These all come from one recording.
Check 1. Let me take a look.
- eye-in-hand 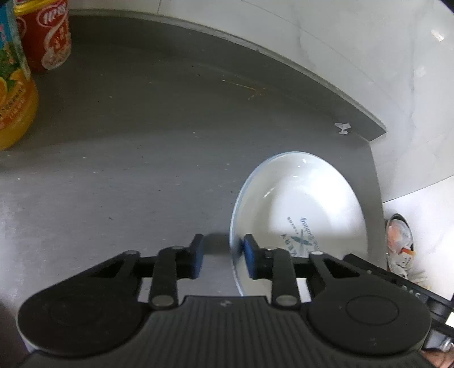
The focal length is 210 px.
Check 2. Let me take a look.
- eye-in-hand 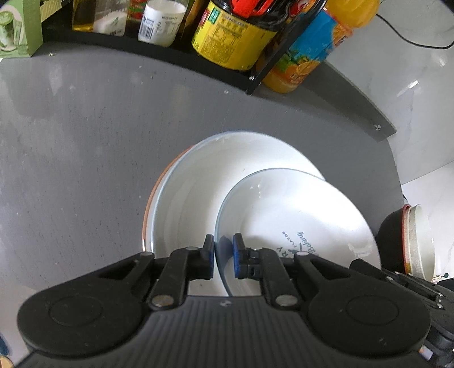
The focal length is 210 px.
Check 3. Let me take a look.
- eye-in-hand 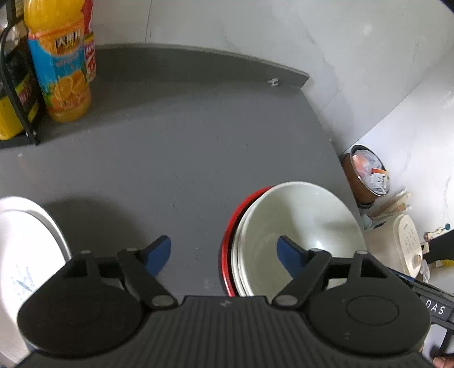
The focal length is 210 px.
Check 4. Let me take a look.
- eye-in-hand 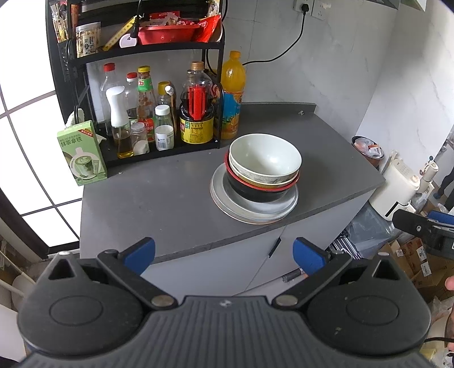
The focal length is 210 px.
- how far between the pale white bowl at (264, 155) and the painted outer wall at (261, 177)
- 135 millimetres
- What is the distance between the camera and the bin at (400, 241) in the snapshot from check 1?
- 502 millimetres
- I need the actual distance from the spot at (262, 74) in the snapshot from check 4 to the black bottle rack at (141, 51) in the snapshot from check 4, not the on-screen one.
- 511 millimetres
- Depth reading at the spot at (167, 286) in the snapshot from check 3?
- 226 millimetres
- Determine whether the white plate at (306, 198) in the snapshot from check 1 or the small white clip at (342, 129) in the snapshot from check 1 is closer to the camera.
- the white plate
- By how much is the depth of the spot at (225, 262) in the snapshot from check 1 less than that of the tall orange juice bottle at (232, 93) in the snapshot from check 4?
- 400 millimetres
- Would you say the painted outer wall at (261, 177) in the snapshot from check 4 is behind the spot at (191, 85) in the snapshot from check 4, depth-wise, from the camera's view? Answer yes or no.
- no
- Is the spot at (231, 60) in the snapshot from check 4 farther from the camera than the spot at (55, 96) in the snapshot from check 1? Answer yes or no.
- yes
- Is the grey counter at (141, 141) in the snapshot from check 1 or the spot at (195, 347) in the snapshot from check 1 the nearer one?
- the spot at (195, 347) in the snapshot from check 1
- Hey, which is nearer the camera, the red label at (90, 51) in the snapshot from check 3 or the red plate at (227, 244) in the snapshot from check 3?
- the red plate
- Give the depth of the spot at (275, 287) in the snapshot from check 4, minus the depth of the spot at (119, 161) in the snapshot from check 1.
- 952 millimetres
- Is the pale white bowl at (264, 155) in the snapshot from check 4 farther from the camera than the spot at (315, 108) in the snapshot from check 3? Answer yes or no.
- no
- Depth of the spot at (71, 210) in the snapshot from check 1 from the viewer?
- 136 millimetres
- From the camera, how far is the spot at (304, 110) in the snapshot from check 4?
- 940 millimetres
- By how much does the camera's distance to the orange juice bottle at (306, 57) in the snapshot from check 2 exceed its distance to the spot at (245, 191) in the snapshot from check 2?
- 65 millimetres
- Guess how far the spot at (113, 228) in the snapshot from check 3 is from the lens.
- 234 millimetres
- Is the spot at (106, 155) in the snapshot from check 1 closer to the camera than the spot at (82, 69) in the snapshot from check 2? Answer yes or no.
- yes
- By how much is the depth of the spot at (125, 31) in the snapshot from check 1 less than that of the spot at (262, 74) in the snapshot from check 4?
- 570 millimetres
